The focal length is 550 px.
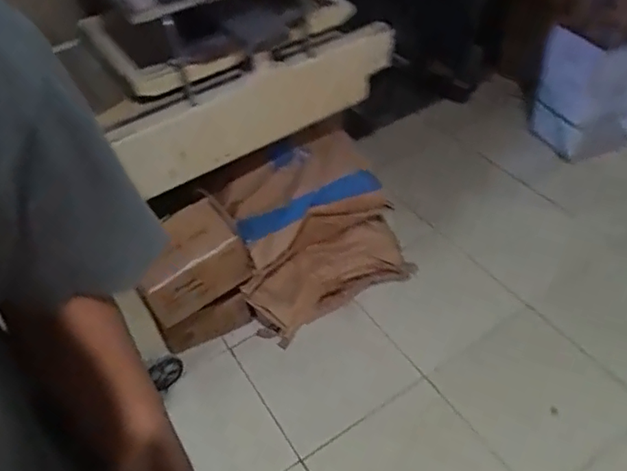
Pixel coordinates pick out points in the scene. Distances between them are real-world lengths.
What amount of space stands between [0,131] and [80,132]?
5.5cm

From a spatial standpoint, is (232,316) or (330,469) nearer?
(330,469)

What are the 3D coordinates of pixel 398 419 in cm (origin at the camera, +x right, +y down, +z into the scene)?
(22.9, 49.2, 147.6)

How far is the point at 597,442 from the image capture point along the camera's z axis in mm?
1383

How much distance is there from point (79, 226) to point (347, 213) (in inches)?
49.65

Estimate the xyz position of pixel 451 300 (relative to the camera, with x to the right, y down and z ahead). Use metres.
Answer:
(0.459, 0.216, 1.838)

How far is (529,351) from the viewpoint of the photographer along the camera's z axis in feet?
5.265

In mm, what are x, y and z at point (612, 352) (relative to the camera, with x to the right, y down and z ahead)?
(968, 378, 1780)

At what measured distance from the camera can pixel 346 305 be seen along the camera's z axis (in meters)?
1.670

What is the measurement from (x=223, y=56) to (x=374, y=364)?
36.26 inches

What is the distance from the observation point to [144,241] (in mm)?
382

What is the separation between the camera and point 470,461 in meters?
1.351

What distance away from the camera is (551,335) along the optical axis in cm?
161.6

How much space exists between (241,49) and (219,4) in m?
0.103

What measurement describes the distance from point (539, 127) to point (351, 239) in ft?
4.315

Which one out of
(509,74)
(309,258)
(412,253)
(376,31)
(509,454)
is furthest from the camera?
(509,74)

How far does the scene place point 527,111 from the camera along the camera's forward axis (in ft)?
8.139

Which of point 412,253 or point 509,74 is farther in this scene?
point 509,74

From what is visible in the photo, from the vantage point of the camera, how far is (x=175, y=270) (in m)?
1.282

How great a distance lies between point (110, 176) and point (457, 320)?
1.631 metres

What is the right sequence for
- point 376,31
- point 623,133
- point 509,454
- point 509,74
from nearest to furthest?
point 376,31, point 509,454, point 623,133, point 509,74

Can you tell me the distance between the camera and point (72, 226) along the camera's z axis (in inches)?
12.94
